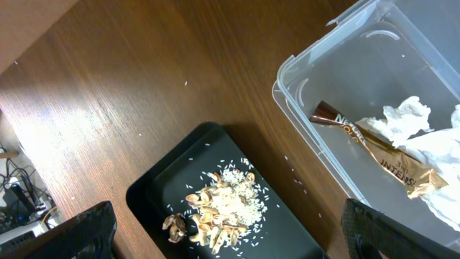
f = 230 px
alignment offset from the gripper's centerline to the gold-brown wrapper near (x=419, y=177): 8.8 inches to the right, 3.9 inches down
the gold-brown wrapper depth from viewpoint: 10.7 inches
